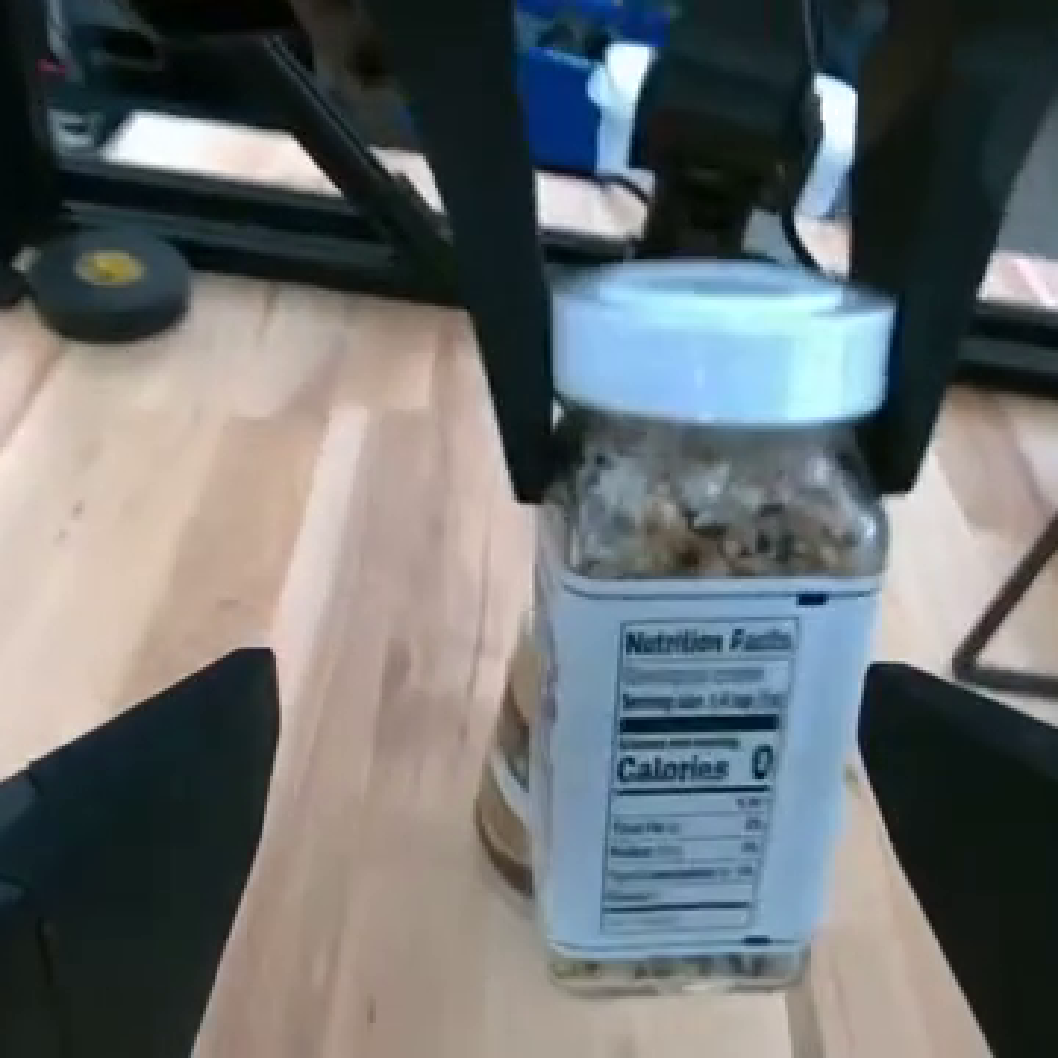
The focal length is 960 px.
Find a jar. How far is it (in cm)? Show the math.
Pixel: (712, 524)
Endpoints: (536, 614), (867, 644)
Size in the image = √((867 - 536)² + (644 - 614)²) = 332 px
Real size ≈ 4.4 cm
Depth = focal length × real size / size in the image = 960 × 4.4 / 332 = 12.7 cm
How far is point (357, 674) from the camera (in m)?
0.35
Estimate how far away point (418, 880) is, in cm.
29.8
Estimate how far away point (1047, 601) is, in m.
0.43
